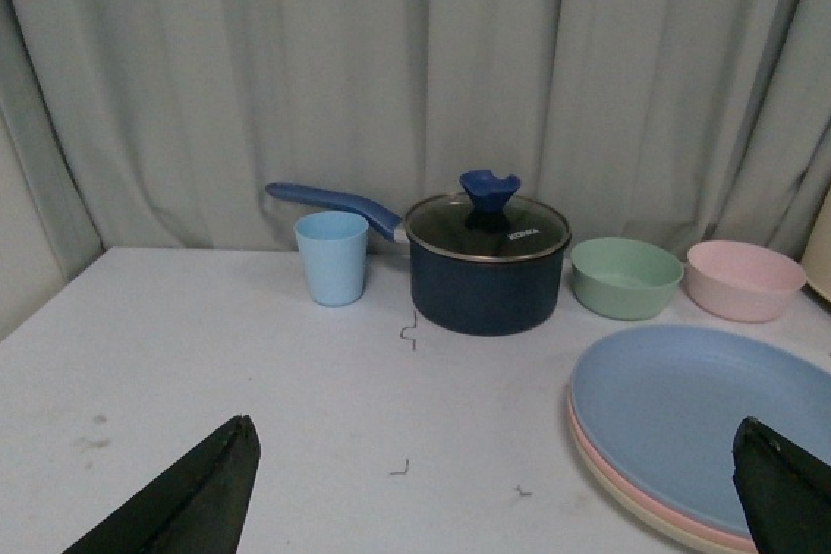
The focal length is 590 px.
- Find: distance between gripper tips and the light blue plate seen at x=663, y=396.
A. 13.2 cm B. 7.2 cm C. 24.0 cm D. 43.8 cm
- D
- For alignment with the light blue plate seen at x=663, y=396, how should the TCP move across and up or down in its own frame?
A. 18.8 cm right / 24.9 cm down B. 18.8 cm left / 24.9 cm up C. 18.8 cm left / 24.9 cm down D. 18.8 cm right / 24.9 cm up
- A
